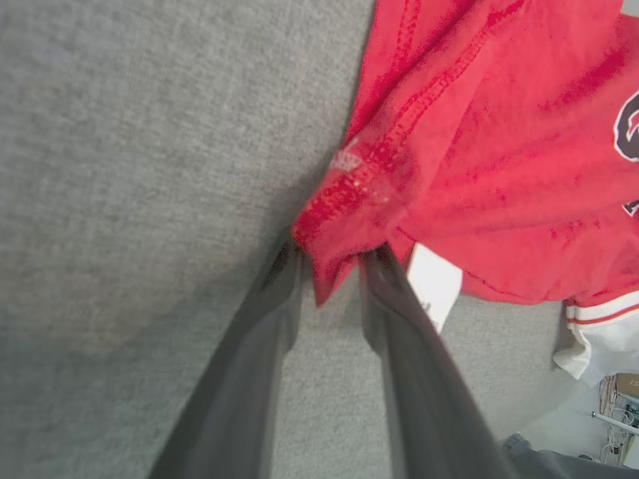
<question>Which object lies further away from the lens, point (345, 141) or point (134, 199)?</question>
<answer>point (345, 141)</answer>
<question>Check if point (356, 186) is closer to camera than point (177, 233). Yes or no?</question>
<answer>no</answer>
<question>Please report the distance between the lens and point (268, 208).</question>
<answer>92 millimetres</answer>
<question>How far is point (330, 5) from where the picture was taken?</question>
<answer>90 millimetres</answer>
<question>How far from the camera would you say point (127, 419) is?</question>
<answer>82 millimetres</answer>
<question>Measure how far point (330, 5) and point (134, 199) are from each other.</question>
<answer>64 millimetres</answer>
